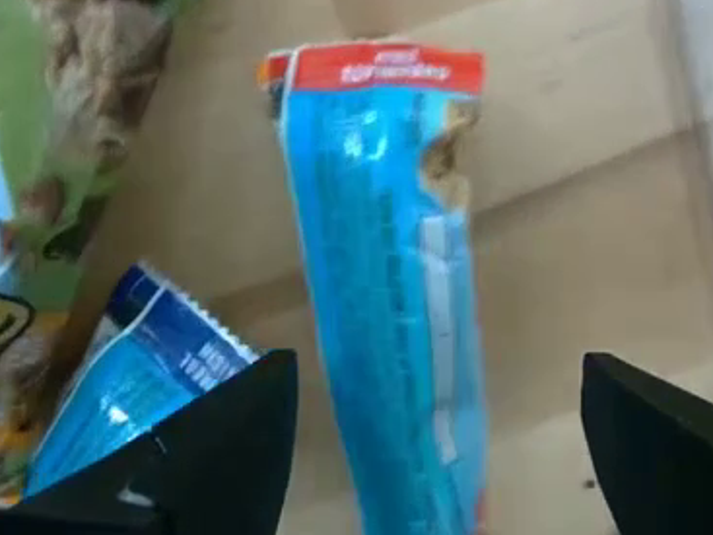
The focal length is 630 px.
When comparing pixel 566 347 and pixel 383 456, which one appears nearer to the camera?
pixel 383 456

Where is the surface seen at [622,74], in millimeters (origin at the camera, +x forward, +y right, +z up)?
(125, 54, 39)

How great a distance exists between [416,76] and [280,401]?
0.057 meters

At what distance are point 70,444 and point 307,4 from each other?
9.0 centimetres

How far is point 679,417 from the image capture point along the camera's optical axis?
0.249 feet

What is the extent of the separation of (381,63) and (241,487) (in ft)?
0.235

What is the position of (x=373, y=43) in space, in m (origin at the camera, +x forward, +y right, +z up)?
(0.113, 0.003, 0.040)

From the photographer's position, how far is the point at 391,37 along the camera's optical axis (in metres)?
0.120

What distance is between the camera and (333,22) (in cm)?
11.9

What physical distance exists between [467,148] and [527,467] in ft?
0.236

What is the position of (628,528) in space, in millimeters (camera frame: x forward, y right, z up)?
(87, 39, -37)

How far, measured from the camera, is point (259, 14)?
11.8 cm

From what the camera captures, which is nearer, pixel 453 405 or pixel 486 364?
pixel 453 405

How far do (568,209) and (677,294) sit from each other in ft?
0.105

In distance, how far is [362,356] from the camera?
11.0cm

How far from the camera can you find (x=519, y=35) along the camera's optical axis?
0.122 m

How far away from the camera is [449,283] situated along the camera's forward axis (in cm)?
10.8

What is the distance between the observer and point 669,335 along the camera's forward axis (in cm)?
13.6

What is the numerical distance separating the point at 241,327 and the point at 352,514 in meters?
0.049

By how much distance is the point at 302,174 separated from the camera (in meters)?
0.108
